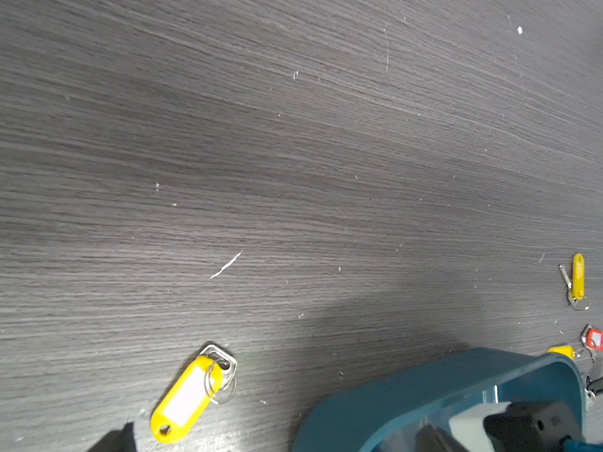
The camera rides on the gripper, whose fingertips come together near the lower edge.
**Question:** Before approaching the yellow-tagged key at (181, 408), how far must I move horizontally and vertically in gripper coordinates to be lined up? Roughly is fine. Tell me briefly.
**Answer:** Go 5 centimetres to the left and 6 centimetres down.

